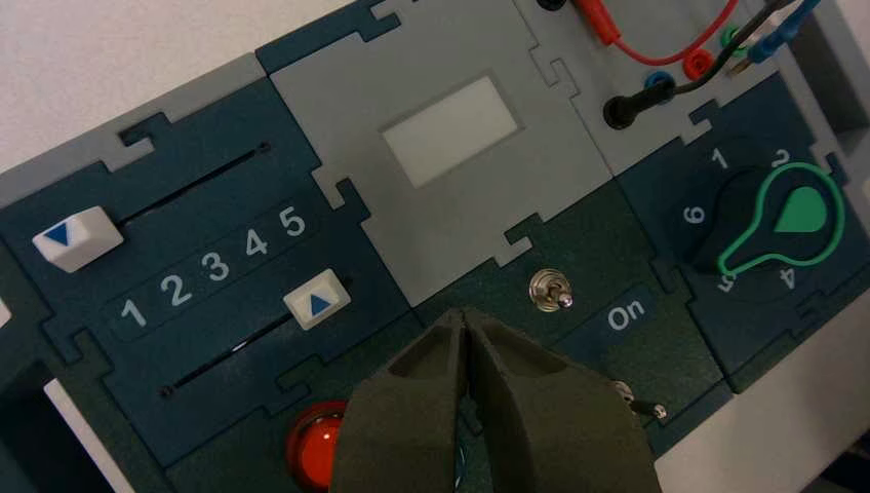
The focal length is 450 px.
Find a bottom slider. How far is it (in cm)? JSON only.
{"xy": [316, 304], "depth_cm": 14.3}
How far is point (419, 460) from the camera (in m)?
0.07
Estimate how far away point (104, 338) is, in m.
0.14
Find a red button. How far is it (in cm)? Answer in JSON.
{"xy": [314, 452], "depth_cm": 14.7}
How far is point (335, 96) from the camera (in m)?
0.16
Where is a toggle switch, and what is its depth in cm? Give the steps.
Location: (549, 292)
Endpoints: (547, 268), (552, 311)
Size in pixels = √((552 - 547)² + (311 - 268)²) = 43 px
Real size ≈ 1.7 cm
Depth = focal length × real size / size in pixels = 450 × 1.7 / 43 = 17.8 cm
